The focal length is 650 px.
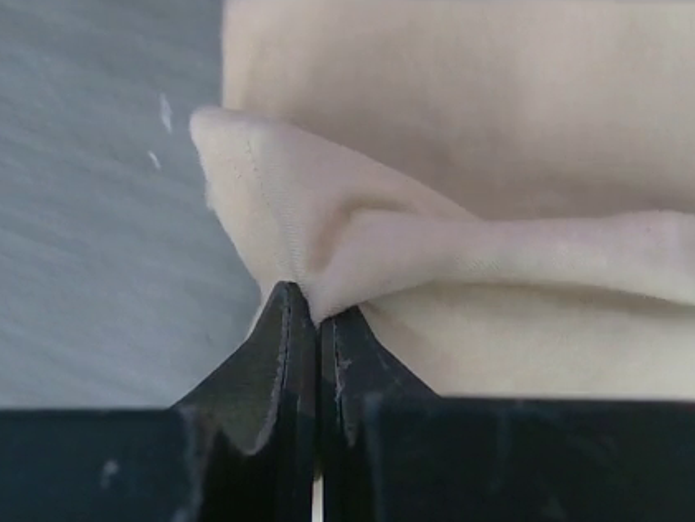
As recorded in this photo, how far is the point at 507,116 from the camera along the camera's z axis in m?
0.217

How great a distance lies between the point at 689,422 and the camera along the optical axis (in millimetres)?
35

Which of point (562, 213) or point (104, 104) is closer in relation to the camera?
point (562, 213)

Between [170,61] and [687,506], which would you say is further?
[170,61]

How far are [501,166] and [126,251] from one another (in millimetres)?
141

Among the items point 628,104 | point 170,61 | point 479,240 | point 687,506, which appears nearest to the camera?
point 687,506

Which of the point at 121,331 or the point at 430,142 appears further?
the point at 121,331

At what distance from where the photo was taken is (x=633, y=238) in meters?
0.190

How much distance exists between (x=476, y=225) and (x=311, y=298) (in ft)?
0.234

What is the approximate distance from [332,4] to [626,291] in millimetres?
135

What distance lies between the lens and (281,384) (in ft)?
0.291

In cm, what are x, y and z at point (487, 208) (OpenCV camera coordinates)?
(4.7, -1.8, 22.0)

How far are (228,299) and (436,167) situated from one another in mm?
90

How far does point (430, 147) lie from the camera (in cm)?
22.1

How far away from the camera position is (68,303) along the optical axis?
0.251 metres

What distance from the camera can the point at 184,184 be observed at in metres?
0.239

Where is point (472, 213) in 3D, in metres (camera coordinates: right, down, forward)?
(0.042, -0.016, 0.220)

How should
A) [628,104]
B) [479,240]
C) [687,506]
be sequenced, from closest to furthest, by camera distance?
[687,506]
[479,240]
[628,104]

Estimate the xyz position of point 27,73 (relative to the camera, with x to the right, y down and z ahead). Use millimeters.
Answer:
(-124, -72, 242)

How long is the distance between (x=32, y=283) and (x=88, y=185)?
4.6 cm

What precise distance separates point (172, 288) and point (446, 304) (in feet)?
0.342

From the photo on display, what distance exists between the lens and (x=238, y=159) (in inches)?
7.62

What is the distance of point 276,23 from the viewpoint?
0.736ft
